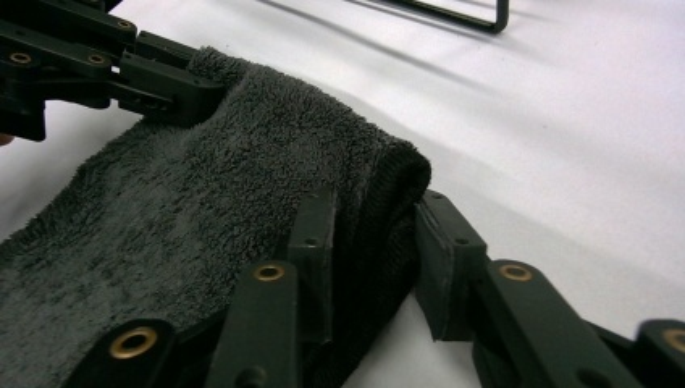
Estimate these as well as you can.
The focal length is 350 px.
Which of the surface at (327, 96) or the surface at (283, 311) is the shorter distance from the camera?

The surface at (283, 311)

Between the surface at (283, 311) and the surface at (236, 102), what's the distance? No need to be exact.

118 millimeters

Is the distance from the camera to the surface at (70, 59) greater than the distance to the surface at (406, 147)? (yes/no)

Yes

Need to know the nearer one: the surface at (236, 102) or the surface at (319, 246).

The surface at (319, 246)

